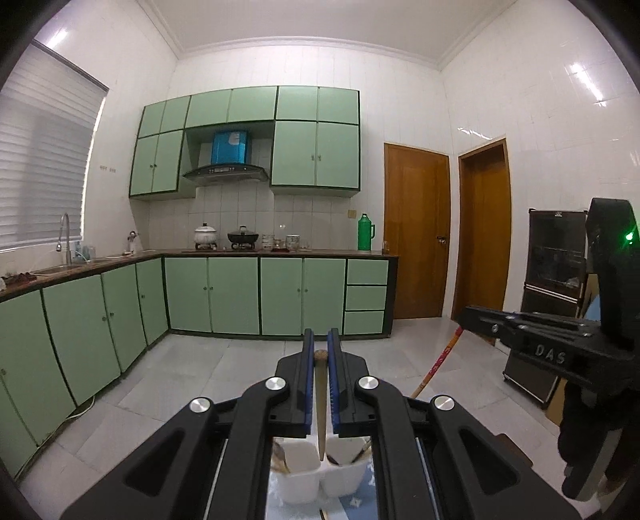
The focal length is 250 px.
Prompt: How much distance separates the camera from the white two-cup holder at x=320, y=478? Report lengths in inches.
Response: approximately 11in

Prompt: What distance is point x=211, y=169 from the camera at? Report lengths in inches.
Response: approximately 75in

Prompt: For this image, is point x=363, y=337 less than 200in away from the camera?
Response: yes

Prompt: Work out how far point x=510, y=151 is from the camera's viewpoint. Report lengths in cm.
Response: approximately 154cm

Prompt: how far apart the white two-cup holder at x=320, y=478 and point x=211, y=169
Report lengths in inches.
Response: approximately 89in

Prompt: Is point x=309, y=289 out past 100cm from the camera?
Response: yes

